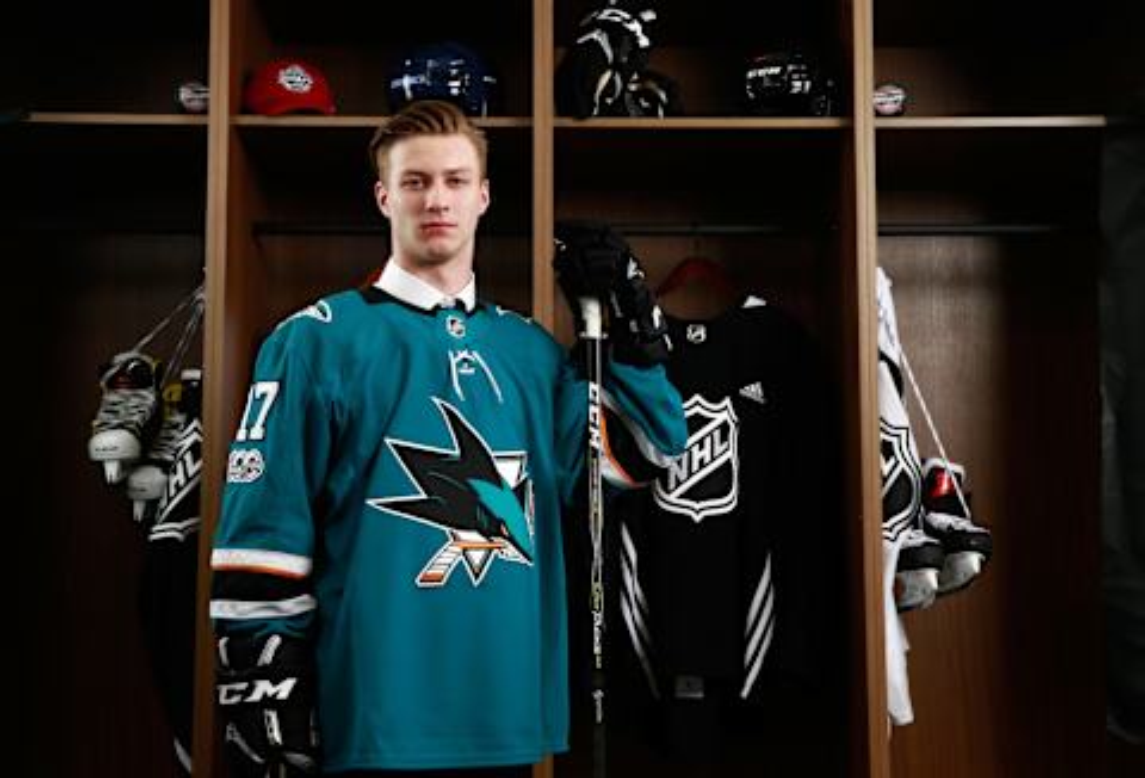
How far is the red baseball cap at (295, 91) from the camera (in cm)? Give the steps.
Edges: (243, 97), (333, 94)
True size ≈ 15.9 cm
Apparent size = √((333 − 243)² + (97 − 94)²) = 90 px
Focal length ≈ 1400 px
Distance from the camera = focal length × true size / apparent size = 1400 × 15.9 / 90 = 247.3 cm
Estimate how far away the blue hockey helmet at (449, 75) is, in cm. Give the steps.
Edges: (391, 74), (497, 86)
True size ≈ 19.1 cm
Apparent size = √((497 − 391)² + (86 − 74)²) = 107 px
Distance from the camera = focal length × true size / apparent size = 1400 × 19.1 / 107 = 249.9 cm
